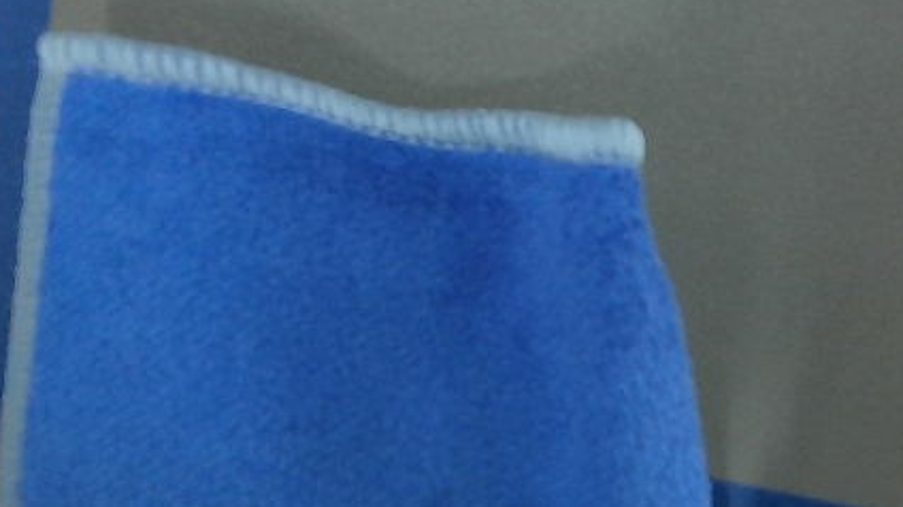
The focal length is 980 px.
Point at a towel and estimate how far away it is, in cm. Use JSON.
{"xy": [346, 433], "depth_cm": 15.3}
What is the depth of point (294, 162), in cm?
15.3
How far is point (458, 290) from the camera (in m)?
0.151
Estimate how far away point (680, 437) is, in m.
0.143
